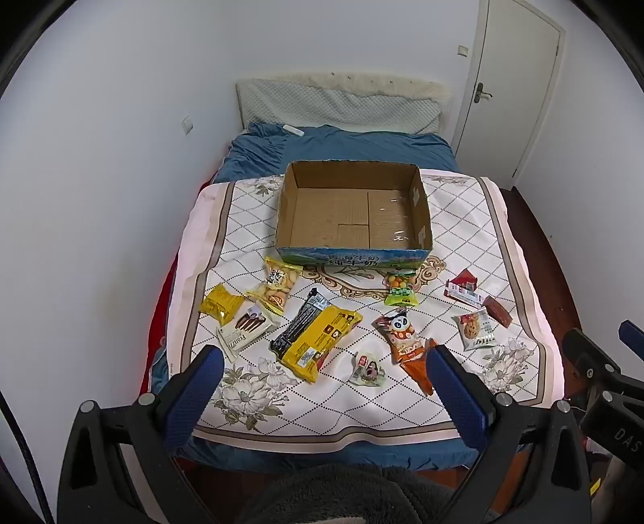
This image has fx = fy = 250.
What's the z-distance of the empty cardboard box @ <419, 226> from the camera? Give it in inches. 22.1
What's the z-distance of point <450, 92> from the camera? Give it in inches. 50.7
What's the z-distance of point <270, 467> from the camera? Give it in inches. 19.6
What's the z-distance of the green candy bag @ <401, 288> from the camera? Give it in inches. 20.7
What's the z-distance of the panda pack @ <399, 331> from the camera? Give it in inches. 17.5
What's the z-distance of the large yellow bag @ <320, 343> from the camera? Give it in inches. 16.5
